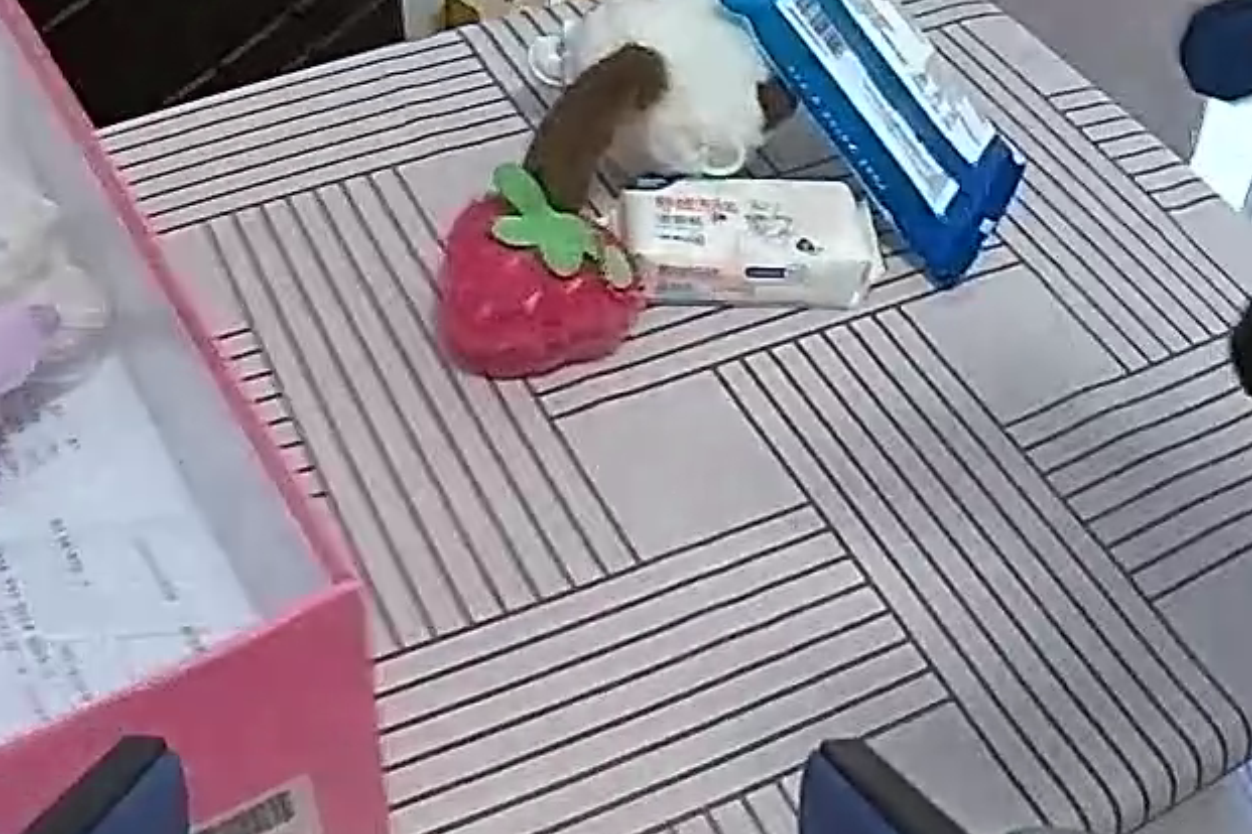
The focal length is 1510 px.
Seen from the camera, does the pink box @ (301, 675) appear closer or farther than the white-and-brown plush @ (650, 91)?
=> closer
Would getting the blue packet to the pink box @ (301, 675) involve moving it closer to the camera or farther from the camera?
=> closer
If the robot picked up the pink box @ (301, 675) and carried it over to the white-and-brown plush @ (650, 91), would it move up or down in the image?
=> up
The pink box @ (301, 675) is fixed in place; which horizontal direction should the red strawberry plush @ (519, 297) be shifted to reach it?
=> left
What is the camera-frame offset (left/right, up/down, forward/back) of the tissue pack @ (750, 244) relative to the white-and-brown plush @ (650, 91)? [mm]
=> right by 33 mm; down by 47 mm; forward by 9 mm
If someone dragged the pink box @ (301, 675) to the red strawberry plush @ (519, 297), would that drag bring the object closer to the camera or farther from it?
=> farther
